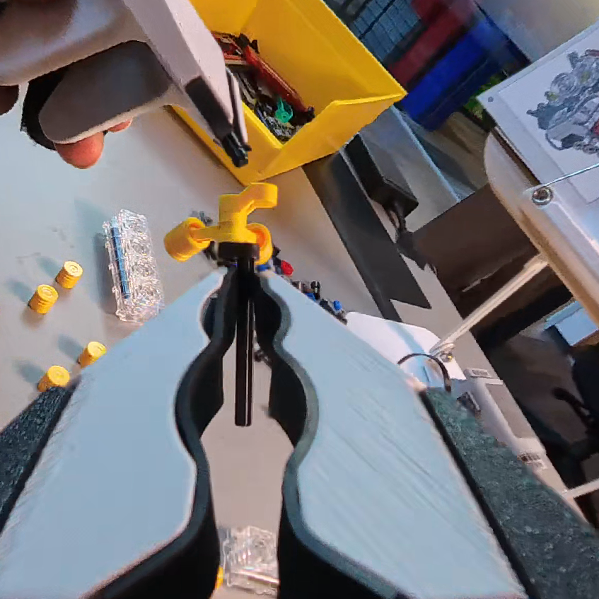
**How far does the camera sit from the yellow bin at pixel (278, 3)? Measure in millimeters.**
685 mm

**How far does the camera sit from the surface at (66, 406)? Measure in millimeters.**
88 mm

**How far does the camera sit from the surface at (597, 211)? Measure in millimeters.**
369 mm

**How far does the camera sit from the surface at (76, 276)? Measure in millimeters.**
270 mm

